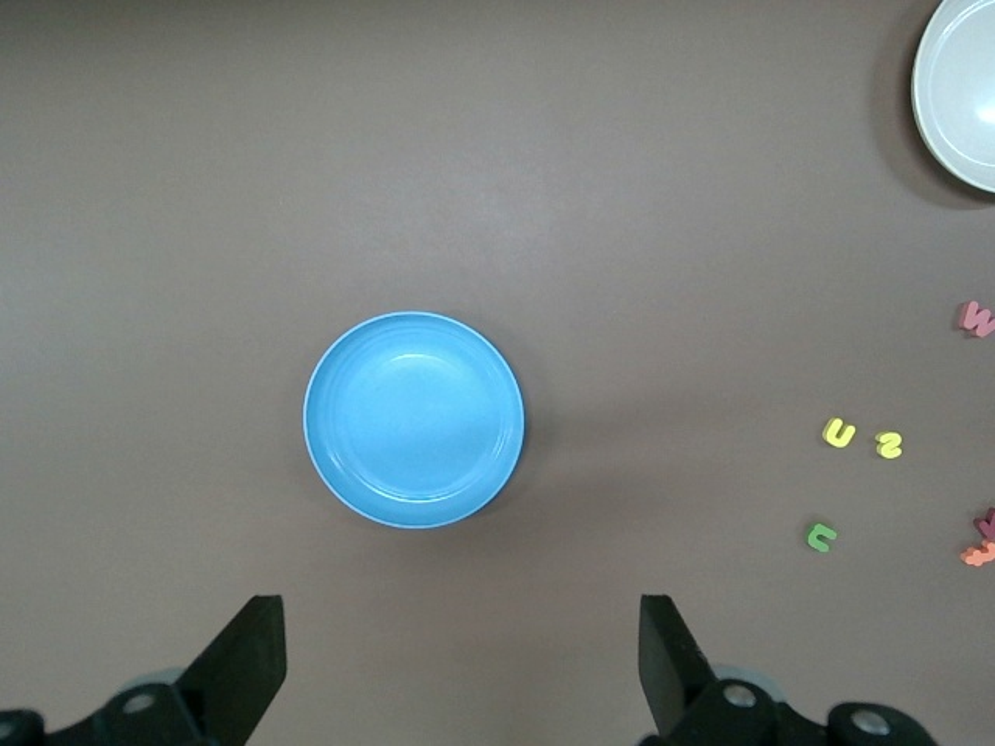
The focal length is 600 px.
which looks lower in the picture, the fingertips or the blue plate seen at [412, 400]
the fingertips
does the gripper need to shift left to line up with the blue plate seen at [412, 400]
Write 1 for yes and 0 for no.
1
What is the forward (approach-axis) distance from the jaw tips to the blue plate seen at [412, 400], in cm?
39.3
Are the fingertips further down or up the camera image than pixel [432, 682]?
up
